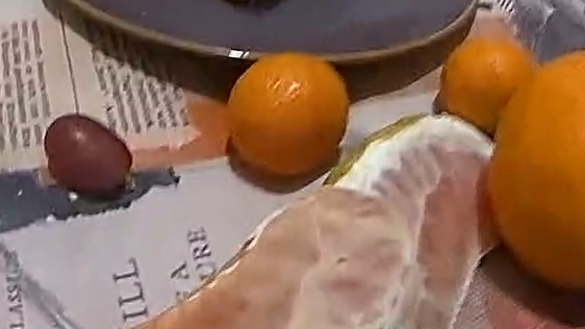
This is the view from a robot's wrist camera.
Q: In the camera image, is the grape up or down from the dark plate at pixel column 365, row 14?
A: down
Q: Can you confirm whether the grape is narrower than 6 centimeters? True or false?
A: true
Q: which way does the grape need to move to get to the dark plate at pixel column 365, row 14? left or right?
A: right
